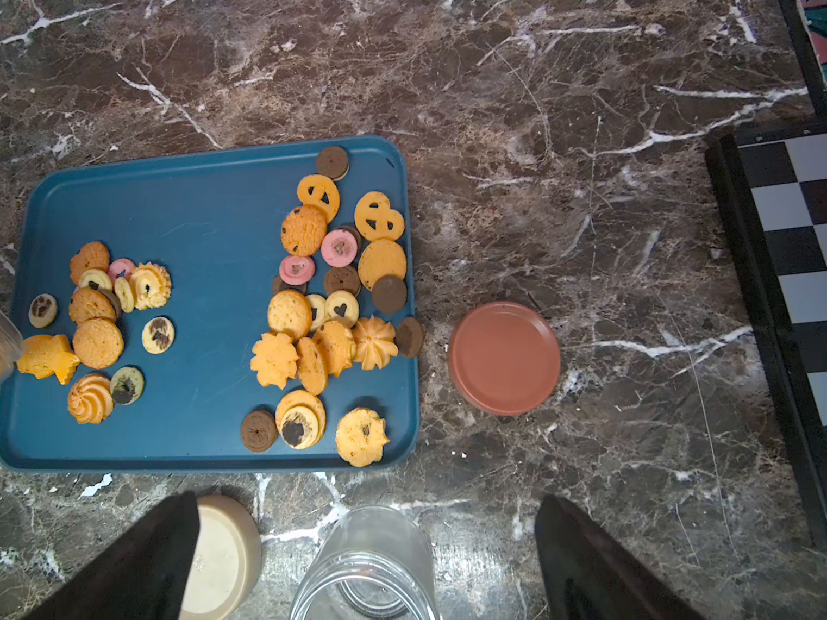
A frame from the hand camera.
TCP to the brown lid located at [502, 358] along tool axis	171 mm
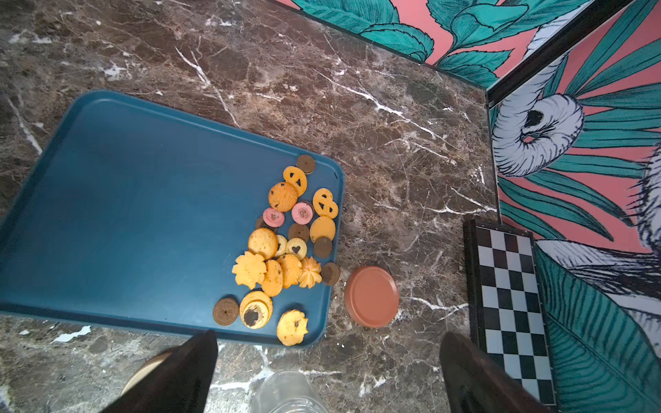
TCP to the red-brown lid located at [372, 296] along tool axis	191 mm
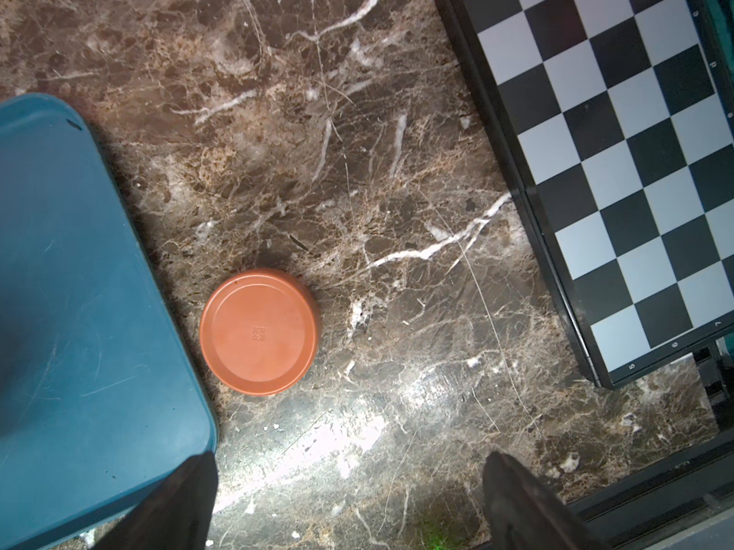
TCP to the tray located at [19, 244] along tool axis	144 mm
